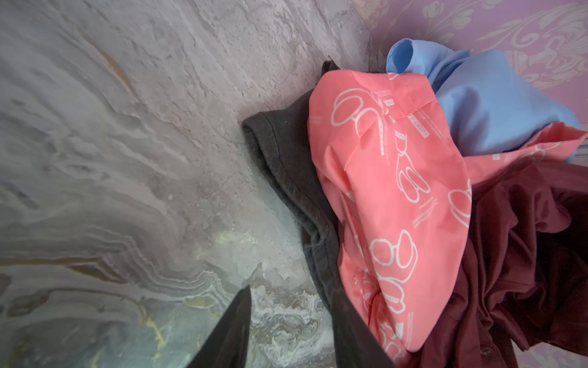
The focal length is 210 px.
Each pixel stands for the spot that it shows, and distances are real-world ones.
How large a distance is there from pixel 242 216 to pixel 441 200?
0.162 meters

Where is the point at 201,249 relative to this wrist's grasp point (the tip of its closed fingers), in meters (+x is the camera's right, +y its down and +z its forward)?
(-0.050, -0.015, 0.022)

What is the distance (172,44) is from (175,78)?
0.055 feet

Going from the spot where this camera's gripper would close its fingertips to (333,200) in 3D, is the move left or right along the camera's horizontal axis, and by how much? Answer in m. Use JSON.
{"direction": "right", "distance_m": 0.034}

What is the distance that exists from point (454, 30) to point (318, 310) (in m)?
0.382

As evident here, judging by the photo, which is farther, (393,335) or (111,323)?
(393,335)

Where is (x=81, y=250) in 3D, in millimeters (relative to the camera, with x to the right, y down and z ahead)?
(-86, 26, 83)

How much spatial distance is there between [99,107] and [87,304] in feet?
0.253

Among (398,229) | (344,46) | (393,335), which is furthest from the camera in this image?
(344,46)

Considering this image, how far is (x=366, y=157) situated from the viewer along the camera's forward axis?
0.409 feet

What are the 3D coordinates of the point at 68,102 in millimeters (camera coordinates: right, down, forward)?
(-89, -29, 82)

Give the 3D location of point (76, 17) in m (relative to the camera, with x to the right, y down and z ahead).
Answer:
(-0.089, -0.063, 0.085)

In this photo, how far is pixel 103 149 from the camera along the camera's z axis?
89mm

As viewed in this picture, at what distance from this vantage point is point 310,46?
0.190 metres

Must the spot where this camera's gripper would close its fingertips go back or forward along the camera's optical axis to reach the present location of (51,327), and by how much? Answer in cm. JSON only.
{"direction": "back", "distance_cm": 1.7}

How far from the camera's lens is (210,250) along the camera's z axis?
4.71 inches

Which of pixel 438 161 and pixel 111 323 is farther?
pixel 438 161

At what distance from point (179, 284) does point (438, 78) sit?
0.295m

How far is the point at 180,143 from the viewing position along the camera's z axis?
0.110 meters

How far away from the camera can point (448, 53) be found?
23.5 cm

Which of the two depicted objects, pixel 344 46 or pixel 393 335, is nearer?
pixel 393 335

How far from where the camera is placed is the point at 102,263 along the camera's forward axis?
88 mm

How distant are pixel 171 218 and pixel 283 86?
0.390 feet

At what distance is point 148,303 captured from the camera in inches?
3.87

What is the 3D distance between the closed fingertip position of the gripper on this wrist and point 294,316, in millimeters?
86

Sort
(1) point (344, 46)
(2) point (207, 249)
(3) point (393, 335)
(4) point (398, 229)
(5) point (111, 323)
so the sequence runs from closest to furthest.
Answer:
(5) point (111, 323)
(2) point (207, 249)
(4) point (398, 229)
(3) point (393, 335)
(1) point (344, 46)

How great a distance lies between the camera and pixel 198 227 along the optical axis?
4.54 inches
